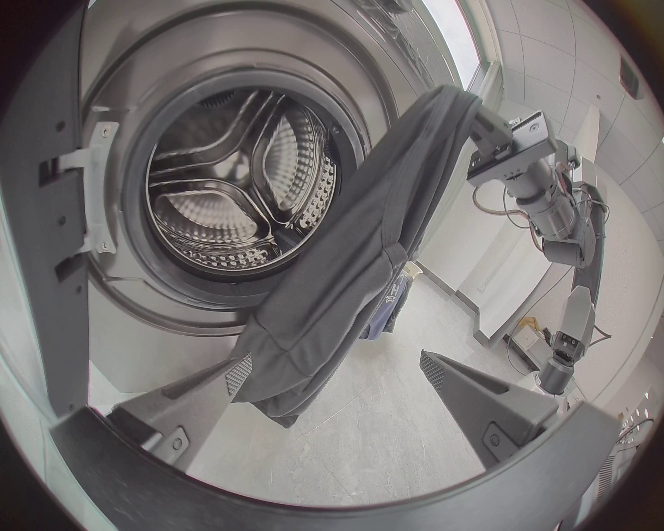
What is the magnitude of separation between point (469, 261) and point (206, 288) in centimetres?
242.1

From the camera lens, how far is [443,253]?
2032 millimetres

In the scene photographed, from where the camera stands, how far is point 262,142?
36.1 centimetres

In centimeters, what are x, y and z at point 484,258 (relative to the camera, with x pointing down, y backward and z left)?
(-8.8, -185.1, -193.5)

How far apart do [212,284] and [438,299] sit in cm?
200.1

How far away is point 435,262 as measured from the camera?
83.43 inches

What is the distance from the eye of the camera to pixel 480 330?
4.276 ft

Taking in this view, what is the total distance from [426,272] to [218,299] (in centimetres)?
243.4

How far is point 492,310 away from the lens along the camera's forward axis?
1415 mm

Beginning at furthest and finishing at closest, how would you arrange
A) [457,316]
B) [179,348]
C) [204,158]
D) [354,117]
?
[457,316], [204,158], [179,348], [354,117]

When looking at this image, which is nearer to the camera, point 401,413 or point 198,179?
point 198,179

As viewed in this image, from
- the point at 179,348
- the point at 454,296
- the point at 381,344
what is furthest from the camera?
the point at 454,296

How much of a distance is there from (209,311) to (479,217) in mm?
2478

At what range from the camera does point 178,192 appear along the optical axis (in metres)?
0.327

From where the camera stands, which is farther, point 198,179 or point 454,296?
point 454,296

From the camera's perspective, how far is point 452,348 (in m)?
1.039

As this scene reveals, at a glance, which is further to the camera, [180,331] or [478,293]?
[478,293]

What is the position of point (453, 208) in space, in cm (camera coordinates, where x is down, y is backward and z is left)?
(-69.2, -189.3, -148.6)

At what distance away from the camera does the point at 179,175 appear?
0.998 ft

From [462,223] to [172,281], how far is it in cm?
248.0

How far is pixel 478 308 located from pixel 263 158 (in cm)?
277.3

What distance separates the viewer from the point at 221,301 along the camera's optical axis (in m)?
0.241

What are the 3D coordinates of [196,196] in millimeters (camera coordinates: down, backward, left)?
(-167, -359, 330)
